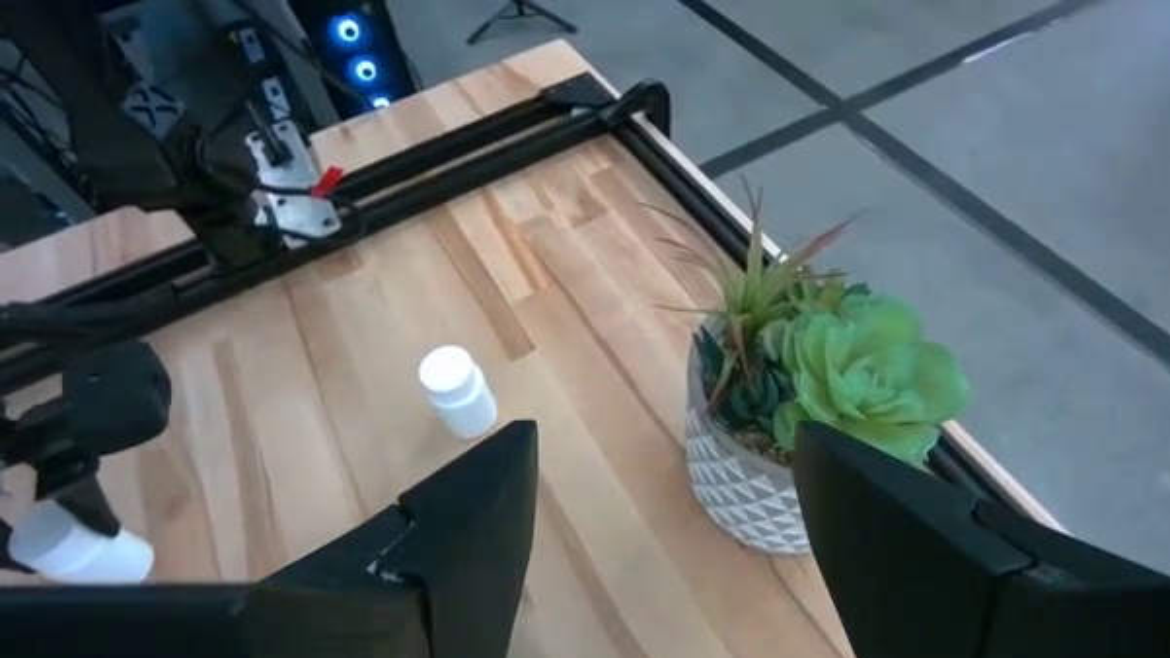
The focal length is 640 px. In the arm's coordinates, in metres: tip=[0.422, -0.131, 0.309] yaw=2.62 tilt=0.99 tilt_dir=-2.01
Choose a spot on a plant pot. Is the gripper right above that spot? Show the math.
Plant pot: at (742, 483)
Where the gripper would land: below the image
Offset right in the image ≈ 0.028 m
Offset up in the image ≈ 0.091 m
Image right, in the arm's axes = (cos(yaw), sin(yaw)) = (cos(2.62), sin(2.62)) = (-0.867, 0.498)
Image up, in the arm's axes = (-sin(yaw), cos(yaw)) = (-0.498, -0.867)
Move = offset right × image right + offset up × image up = 0.028 × (-0.867, 0.498) + 0.091 × (-0.498, -0.867) = (-0.070, -0.065) m
Goal = tip + move = (0.422, -0.131) + (-0.070, -0.065) = (0.352, -0.196) m
Length of the move = √((-0.070)² + (-0.065)²) = 0.096 m
Lined up (within 0.02 m)? 0.096 ≥ 0.02, so no
